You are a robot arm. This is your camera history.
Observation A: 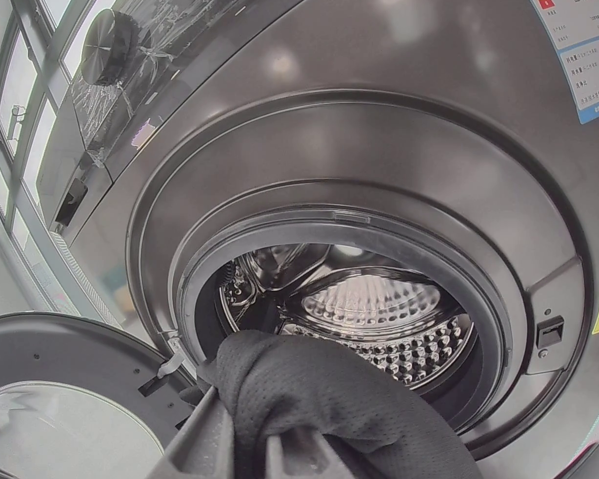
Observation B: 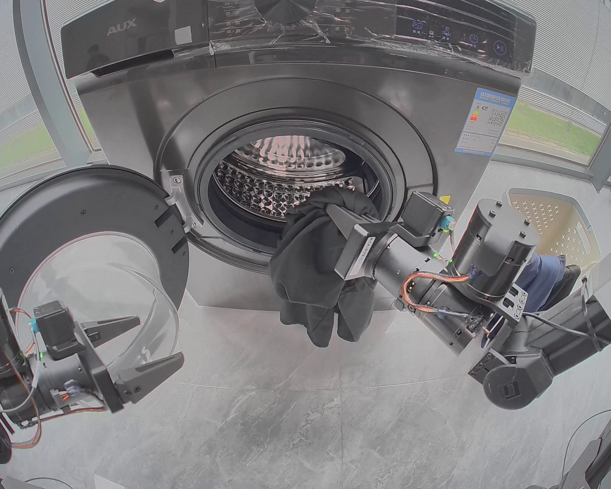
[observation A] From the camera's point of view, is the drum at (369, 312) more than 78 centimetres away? Nope.
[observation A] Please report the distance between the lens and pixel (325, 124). 13.5 centimetres.
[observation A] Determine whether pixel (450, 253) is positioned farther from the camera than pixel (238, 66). Yep.
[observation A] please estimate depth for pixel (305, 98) 12.7 centimetres.
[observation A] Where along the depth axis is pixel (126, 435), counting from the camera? 22.0 centimetres.
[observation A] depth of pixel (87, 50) 12.1 centimetres.
